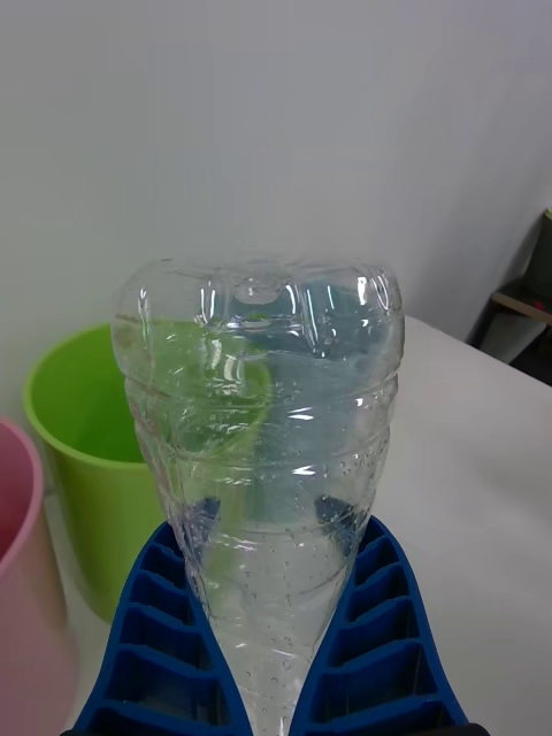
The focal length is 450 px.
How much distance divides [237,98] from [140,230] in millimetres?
154

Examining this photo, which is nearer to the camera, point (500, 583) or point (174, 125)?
point (174, 125)

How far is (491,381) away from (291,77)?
579 millimetres

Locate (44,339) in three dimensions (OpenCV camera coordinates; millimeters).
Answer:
(-203, -27, 398)

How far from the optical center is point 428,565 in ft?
1.561

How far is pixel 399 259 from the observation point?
81.2 centimetres

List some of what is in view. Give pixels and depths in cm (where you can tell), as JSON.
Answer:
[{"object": "bottle", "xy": [262, 460]}, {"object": "pink bin", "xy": [23, 552], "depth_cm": 21.0}, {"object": "green bin", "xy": [86, 460], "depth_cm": 25.1}]

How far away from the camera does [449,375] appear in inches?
30.55

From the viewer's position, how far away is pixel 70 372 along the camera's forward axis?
13.51 inches

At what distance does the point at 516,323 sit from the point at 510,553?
1252mm

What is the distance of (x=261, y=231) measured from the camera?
52.5 cm

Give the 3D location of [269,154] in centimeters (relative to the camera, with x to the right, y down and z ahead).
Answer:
(-0.5, -22.9, 47.8)

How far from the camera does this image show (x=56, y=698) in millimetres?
306

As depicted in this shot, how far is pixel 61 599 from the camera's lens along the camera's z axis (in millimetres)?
294

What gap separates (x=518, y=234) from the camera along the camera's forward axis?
1212 millimetres

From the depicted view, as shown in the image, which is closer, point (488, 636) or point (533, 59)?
point (488, 636)

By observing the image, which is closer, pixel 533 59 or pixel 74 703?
pixel 74 703

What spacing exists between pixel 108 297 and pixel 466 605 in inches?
18.12
